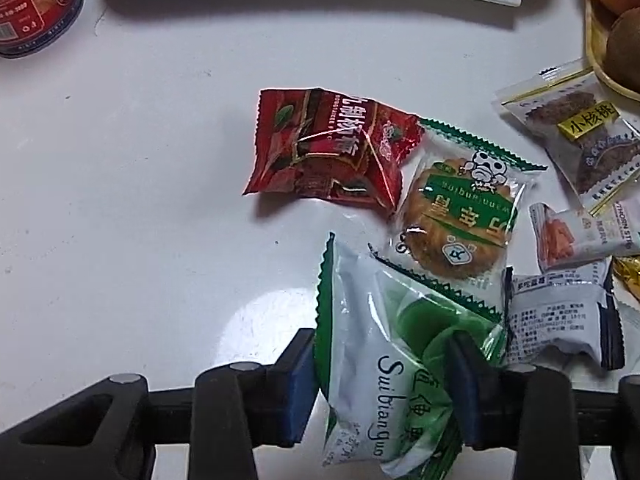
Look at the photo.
depth of the red pack near column 323, row 145 -> approximately 239 mm
depth of the gold metal tray near column 597, row 35 -> approximately 320 mm
The red pack near column 323, row 145, length end to end? -> approximately 71 mm
gripper aperture needed for the red pack near column 323, row 145? -> approximately 50 mm
